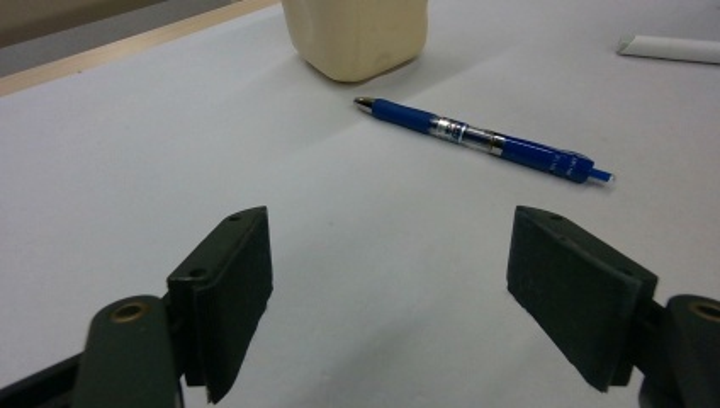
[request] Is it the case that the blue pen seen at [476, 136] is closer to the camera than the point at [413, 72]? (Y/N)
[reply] Y
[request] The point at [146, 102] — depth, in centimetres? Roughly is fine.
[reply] 27
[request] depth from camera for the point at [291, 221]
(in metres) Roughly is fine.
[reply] 0.19
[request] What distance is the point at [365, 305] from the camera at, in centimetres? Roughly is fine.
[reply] 15
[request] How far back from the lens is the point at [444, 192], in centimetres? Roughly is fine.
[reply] 19
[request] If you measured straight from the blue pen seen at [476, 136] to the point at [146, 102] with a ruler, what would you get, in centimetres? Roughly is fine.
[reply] 23
